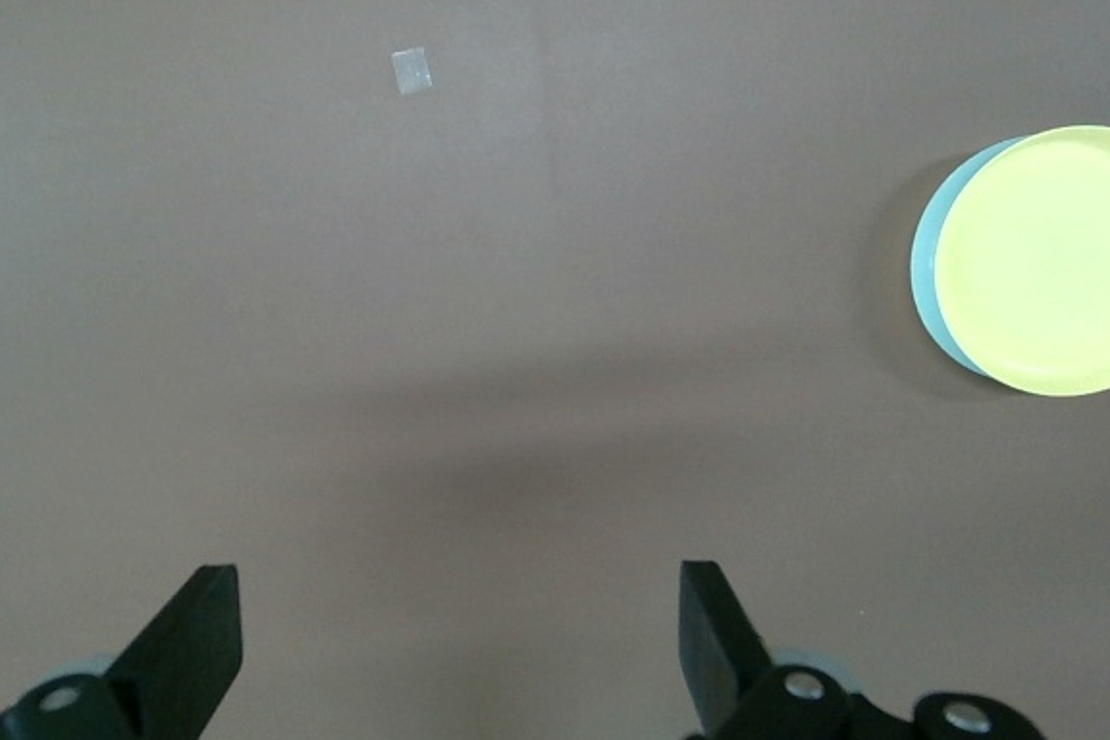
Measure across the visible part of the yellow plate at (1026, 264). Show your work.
True span: about 17.7 cm
Edge pixels: (1026, 139), (1026, 390)
Span in pixels = 390 - 139 = 251 px
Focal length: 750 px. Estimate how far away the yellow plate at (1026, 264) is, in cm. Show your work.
Depth = focal length * true span / span in pixels = 750 * 17.7 / 251 = 52.9 cm
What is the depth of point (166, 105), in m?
0.545
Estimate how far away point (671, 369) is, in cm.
55.6
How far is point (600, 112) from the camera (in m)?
0.534
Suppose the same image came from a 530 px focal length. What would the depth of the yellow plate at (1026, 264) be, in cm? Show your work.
Depth = focal length * true span / span in pixels = 530 * 17.7 / 251 = 37.4 cm
